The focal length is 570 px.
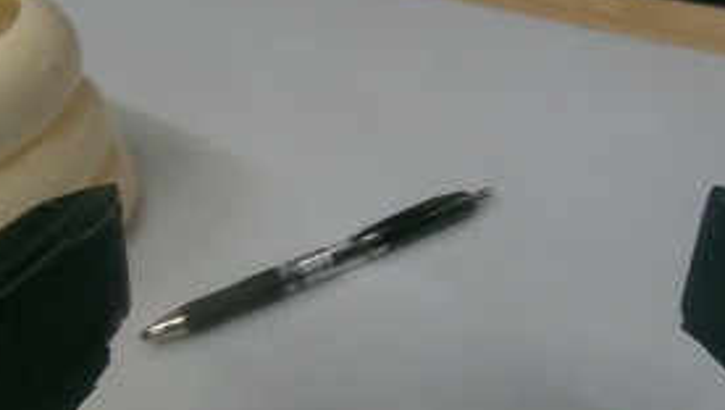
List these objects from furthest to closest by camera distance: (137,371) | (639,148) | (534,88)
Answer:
1. (534,88)
2. (639,148)
3. (137,371)

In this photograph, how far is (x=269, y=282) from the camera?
21.7 centimetres

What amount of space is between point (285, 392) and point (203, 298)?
0.154 ft

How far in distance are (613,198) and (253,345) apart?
0.528 ft

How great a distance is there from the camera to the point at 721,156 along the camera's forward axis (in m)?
0.261

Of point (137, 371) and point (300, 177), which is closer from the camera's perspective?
point (137, 371)

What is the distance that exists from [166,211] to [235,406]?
4.06 inches

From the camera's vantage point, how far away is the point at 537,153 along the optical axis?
0.269 meters

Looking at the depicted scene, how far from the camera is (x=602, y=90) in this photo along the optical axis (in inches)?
11.82

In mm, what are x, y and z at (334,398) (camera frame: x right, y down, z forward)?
(-9, 64, 194)

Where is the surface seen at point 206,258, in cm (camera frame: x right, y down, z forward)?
(-6.5, 2.2, 23.8)

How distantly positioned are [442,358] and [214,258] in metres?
0.102

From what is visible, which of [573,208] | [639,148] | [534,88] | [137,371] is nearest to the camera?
[137,371]

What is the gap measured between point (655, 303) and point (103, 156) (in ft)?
0.706

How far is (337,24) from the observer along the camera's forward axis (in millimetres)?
368

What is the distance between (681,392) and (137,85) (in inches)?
12.10

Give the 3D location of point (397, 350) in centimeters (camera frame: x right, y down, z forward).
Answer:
(1.2, 5.1, 20.4)

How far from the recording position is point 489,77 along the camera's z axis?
0.316 metres

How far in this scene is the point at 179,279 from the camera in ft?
0.759

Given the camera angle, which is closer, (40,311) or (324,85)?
(40,311)

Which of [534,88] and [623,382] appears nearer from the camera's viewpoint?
[623,382]

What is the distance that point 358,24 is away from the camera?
366mm

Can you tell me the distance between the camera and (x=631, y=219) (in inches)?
9.40
